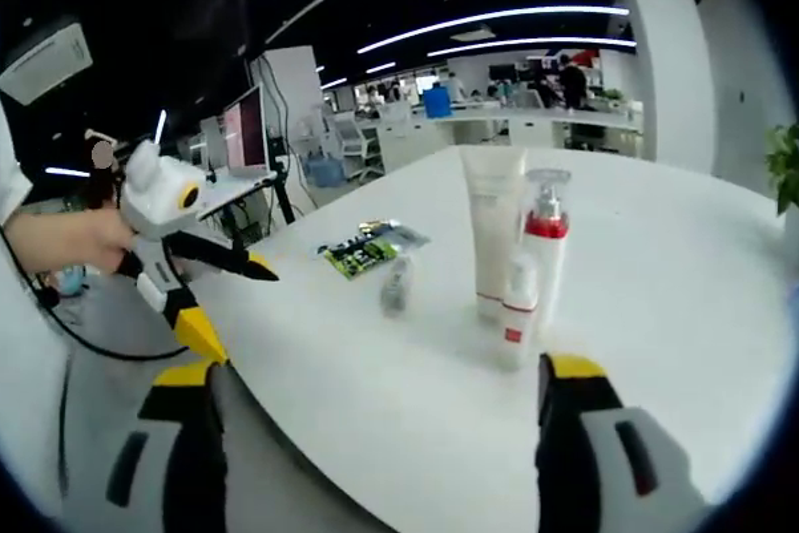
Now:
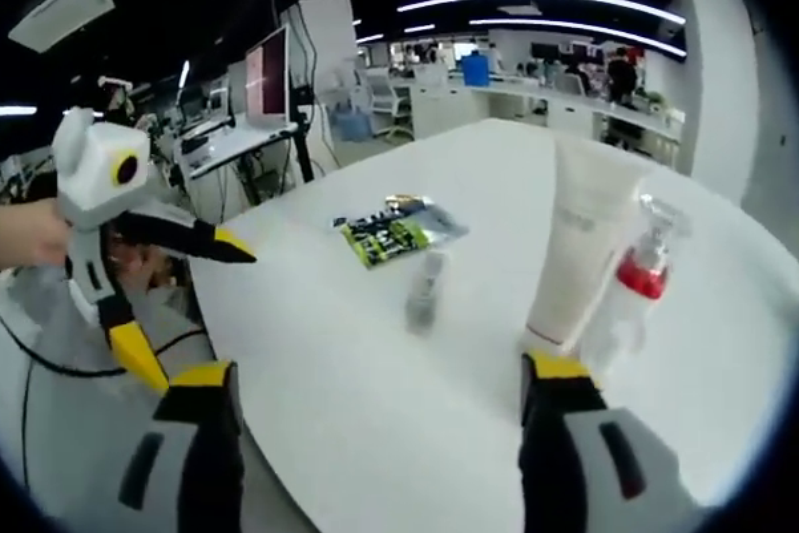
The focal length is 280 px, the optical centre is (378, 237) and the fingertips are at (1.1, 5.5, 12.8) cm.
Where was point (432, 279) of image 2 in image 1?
[399, 275]
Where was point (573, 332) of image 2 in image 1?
[510, 289]
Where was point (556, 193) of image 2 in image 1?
[467, 185]
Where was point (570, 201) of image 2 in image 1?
[476, 187]
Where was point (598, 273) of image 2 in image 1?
[511, 235]
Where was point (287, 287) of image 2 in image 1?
[284, 303]
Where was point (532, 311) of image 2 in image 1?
[477, 281]
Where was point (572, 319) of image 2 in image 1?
[505, 277]
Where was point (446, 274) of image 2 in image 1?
[411, 271]
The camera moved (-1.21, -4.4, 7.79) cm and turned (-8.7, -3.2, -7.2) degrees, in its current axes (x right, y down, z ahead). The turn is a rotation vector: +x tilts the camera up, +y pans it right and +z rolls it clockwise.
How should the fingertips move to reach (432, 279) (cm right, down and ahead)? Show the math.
In image 1: (399, 275)
Lens distortion: small
With the camera's turn undone = (399, 275) rotated by (8.7, 3.2, 7.2) degrees = (412, 236)
Shift in y = 236 - 279 = -43 px
Pixels from centre = 236 - 237 = -1 px
Depth = (focal length * move down - pixels from centre * move ahead) / shift = (280 * (-4.4) - (-1) * 7.79) / (-43) = (-1232 - (-7.79)) / (-43) = -1224.21 / (-43) = 28.5 cm
Right of the camera ~ 5.6 cm
Down from the camera ~ 4.4 cm
Offset = (right, down, depth) - fingertips = (5.6, 4.4, 28.5) - (1.1, 5.5, 12.8) = (4.5, -1.1, 15.7) cm
Would closing now pinch that exact spot? no
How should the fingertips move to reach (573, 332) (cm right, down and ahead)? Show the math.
In image 1: (510, 289)
Lens distortion: too large to triangulate
Depth by eye ~ 17.3 cm
Right of the camera ~ 15.5 cm
Down from the camera ~ 7.6 cm
Offset = (right, down, depth) - fingertips = (15.5, 7.6, 17.3) - (1.1, 5.5, 12.8) = (14.4, 2.1, 4.5) cm
Would closing now pinch that exact spot? no
